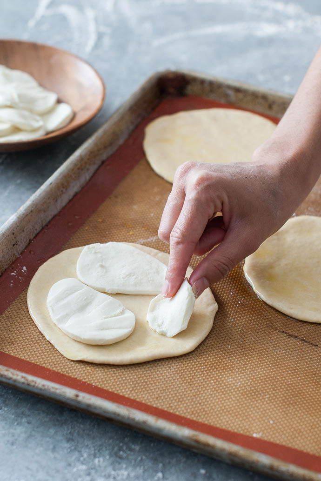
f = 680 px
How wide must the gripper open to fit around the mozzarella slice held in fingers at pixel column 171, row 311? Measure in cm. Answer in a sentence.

Edge to edge, the mozzarella slice held in fingers at pixel column 171, row 311 spans 3.3 centimeters.

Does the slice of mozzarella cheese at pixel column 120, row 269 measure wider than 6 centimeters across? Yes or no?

no

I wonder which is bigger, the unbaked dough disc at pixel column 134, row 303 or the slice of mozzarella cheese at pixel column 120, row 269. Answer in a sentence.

Size-wise, of the unbaked dough disc at pixel column 134, row 303 and the slice of mozzarella cheese at pixel column 120, row 269, the bigger one is the unbaked dough disc.

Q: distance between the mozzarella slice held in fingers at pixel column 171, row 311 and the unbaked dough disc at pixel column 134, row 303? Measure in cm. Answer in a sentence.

The actual distance between the mozzarella slice held in fingers at pixel column 171, row 311 and the unbaked dough disc at pixel column 134, row 303 is close to 4.0 centimeters.

